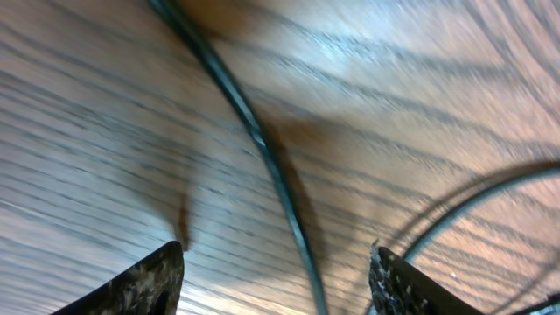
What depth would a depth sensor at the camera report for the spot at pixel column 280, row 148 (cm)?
8.7 cm

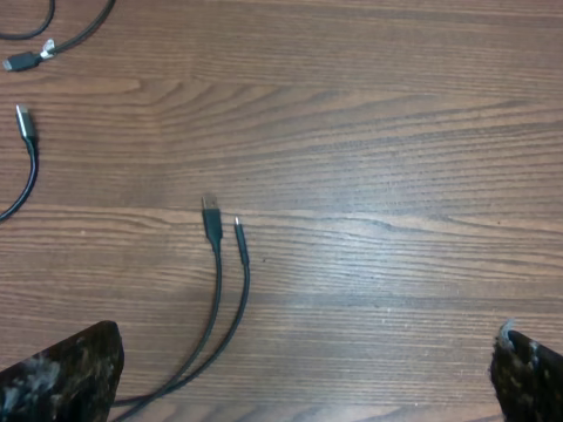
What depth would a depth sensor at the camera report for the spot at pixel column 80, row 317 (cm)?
33.1 cm

